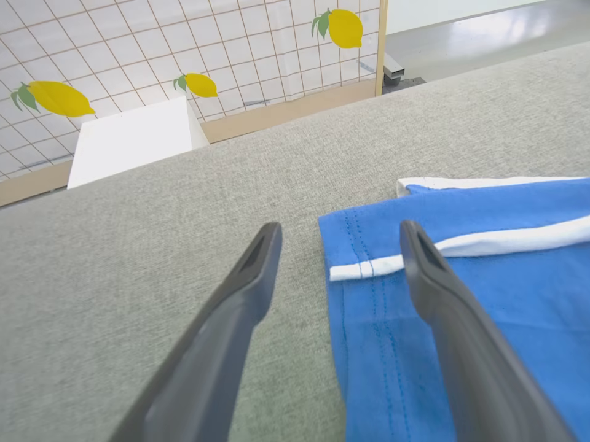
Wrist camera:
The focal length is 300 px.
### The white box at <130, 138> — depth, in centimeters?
60.3 cm

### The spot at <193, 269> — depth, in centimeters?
15.9 cm

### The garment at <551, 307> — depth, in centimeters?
10.3 cm

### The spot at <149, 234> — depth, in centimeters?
18.0 cm

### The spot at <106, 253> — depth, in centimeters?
17.7 cm

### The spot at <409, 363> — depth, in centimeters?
10.5 cm

